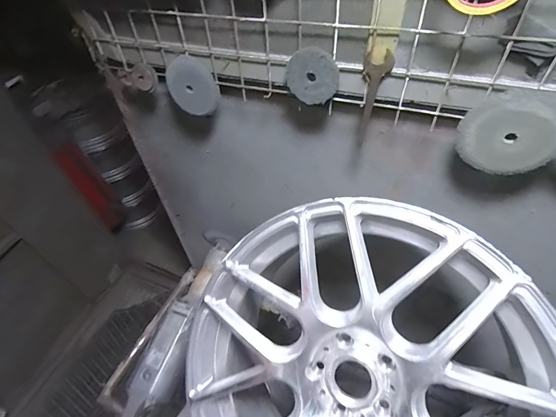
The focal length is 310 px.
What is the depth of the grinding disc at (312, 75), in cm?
49.3
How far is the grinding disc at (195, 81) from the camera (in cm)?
59.8
